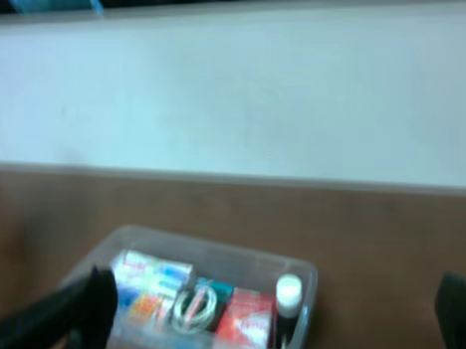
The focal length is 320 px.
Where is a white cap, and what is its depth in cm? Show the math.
Location: (289, 283)
Edges: (288, 274), (288, 317)
Apparent span = 317 − 274 = 43 px
Real span ≈ 4.7 cm
Depth = focal length × real span ÷ apparent span = 320 × 4.7 ÷ 43 = 35.0 cm
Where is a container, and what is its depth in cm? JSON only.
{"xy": [246, 267], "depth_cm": 46.3}
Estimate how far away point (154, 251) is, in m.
0.493
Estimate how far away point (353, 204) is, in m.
0.675
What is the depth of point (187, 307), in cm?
42.2
